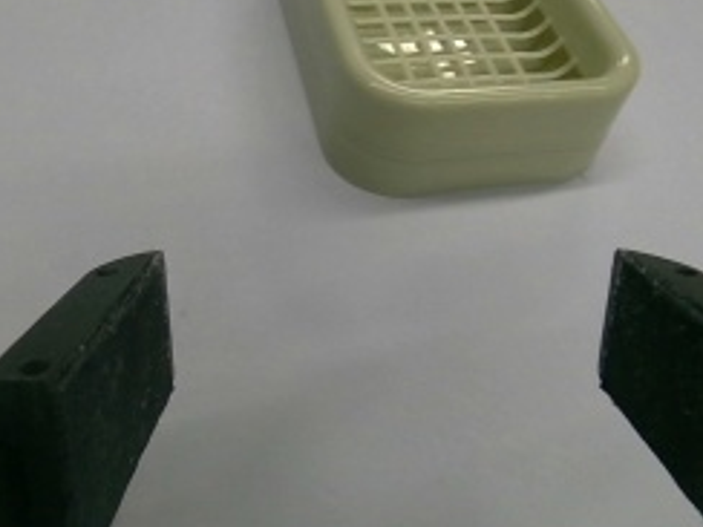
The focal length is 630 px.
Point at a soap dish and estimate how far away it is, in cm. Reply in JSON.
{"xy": [465, 47], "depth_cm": 19.1}
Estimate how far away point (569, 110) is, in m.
0.161
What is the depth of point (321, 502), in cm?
12.4
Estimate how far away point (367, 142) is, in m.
0.162
